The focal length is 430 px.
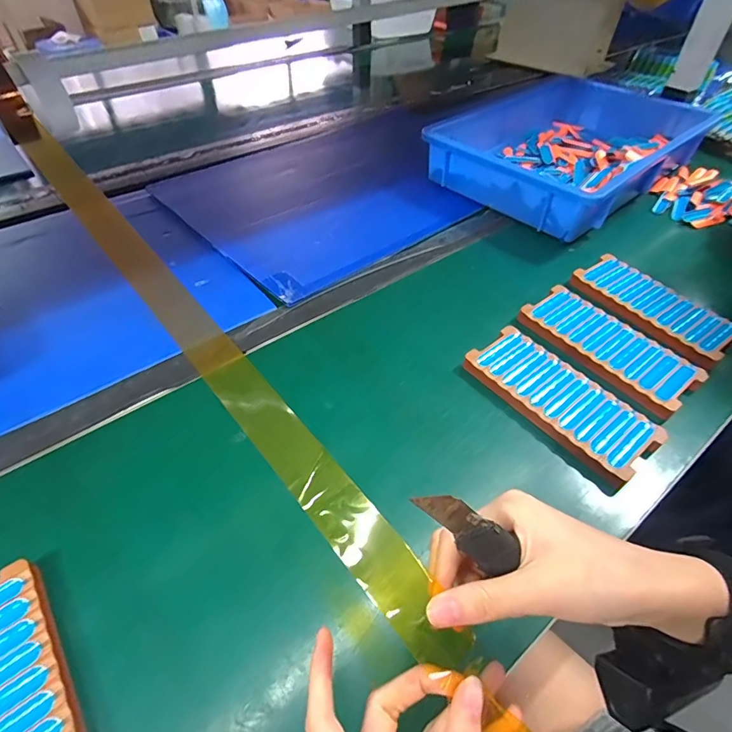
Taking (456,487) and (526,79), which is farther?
(526,79)

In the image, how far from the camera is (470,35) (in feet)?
4.855

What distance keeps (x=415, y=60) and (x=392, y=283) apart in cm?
153.5

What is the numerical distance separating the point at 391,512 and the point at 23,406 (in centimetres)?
35.7

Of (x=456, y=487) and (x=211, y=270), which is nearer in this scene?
(x=456, y=487)

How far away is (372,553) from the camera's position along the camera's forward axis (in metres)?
0.221

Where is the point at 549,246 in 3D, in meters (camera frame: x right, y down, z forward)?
(0.253, -0.165, 0.597)

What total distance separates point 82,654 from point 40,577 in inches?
2.43

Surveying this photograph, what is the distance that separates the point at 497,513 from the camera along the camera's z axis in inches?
8.61

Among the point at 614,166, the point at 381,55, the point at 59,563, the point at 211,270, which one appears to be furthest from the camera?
the point at 381,55

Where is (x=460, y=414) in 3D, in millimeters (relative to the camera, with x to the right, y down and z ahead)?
(90, 46, 412)

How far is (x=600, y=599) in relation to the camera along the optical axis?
19.2 cm

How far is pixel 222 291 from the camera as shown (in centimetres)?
52.5

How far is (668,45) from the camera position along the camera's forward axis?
4.974 feet

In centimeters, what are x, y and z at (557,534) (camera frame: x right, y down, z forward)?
(9.1, 8.0, 20.6)

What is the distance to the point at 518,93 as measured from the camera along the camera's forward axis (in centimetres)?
109.4

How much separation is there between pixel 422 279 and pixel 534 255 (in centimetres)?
15.8

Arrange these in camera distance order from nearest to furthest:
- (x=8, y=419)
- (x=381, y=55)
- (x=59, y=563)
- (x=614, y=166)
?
(x=59, y=563)
(x=8, y=419)
(x=614, y=166)
(x=381, y=55)

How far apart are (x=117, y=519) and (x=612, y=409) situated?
432 millimetres

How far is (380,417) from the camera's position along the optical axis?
1.354 ft

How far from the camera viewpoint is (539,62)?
1287mm

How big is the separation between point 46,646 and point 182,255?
0.439 m

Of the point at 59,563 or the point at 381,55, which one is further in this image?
the point at 381,55
